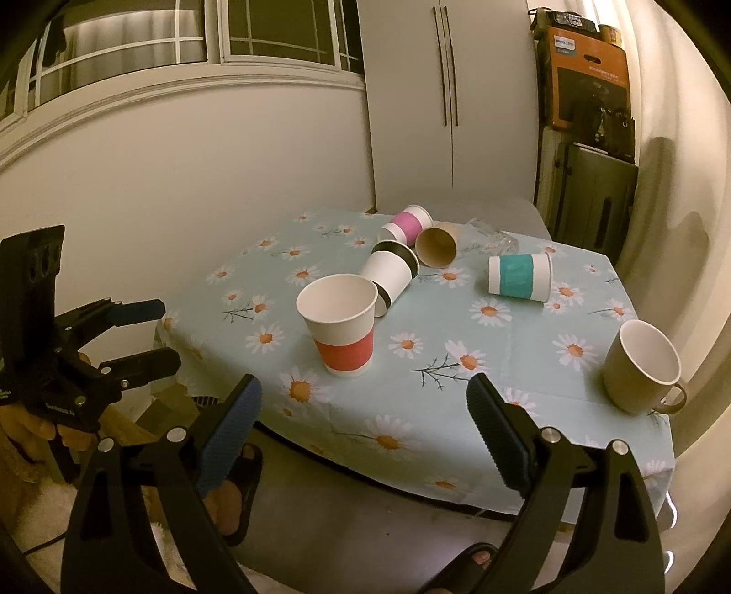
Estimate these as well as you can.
<question>To avoid crossing, the arm entering from the image's right edge should take which object, the red-banded paper cup located at (336, 306) or the teal-banded cup located at (514, 275)?
[A] the red-banded paper cup [B] the teal-banded cup</question>
<answer>[B] the teal-banded cup</answer>
<question>Suppose the red-banded paper cup located at (336, 306) was accidentally set down in the teal-banded cup located at (514, 275)'s spot. To return it, should it go right or left in this view?
[A] right [B] left</question>
<answer>[B] left</answer>
<question>A time-of-flight sensor at the camera times light round trips. Which gives the longer round trip: the brown cup located at (435, 242) or the red-banded paper cup located at (336, 306)?
[A] the brown cup [B] the red-banded paper cup</question>
<answer>[A] the brown cup</answer>
